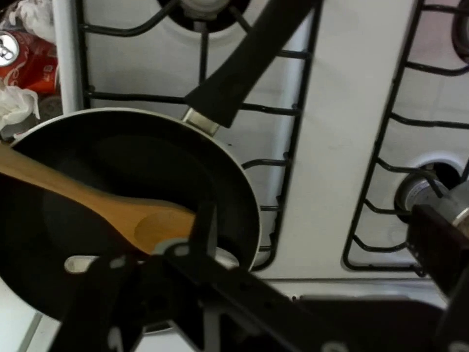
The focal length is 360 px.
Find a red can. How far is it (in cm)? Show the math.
Location: (22, 56)
Edge pixels: (17, 85), (30, 34)
Apparent span = √((30 − 17)² + (85 − 34)²) = 53 px
Real span ≈ 8.1 cm
Distance = focal length × real span / apparent span = 360 × 8.1 / 53 = 55.0 cm
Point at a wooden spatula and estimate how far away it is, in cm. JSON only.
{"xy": [150, 220], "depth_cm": 36.7}
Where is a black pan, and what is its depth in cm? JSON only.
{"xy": [137, 153], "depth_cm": 35.6}
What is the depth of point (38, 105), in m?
0.574
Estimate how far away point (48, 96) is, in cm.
58.9
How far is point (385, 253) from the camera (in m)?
0.529
